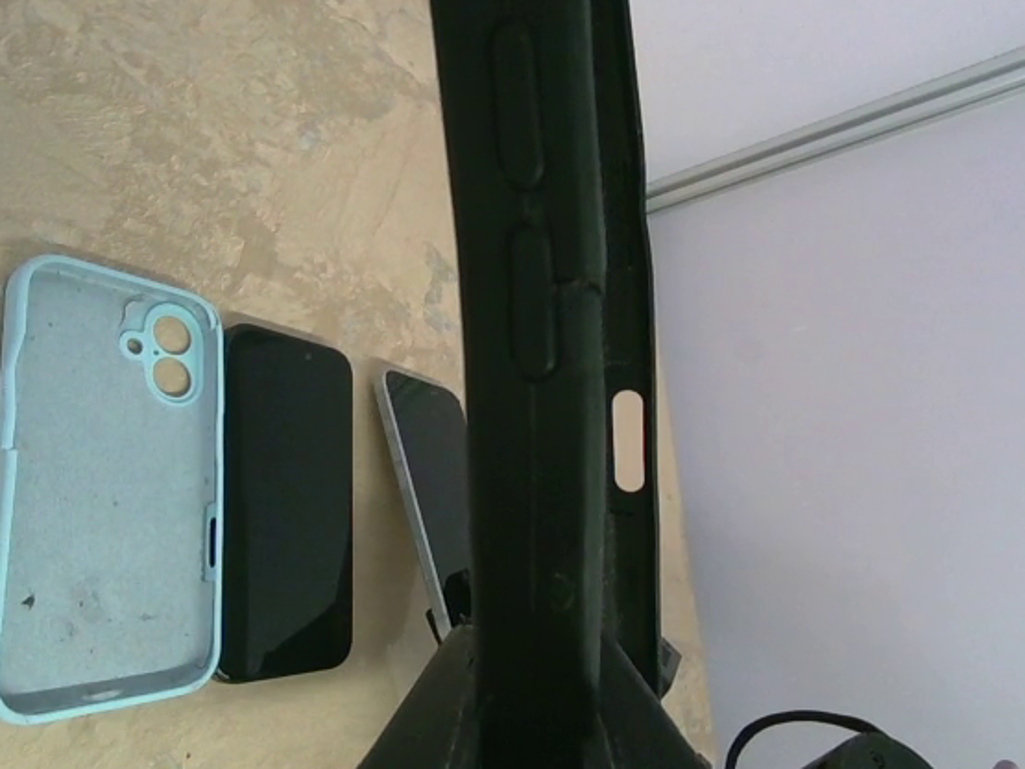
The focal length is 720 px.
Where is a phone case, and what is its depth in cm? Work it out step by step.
Location: (100, 601)
Edges: (92, 711), (128, 274)
Apparent size = √((128 − 92)² + (711 − 274)²) = 438 px
Physical size ≈ 15.1 cm
Depth = focal length × physical size ÷ apparent size = 720 × 15.1 ÷ 438 = 24.8 cm
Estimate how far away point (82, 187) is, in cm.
26.7
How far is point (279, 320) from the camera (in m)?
0.336
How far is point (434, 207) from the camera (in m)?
0.462
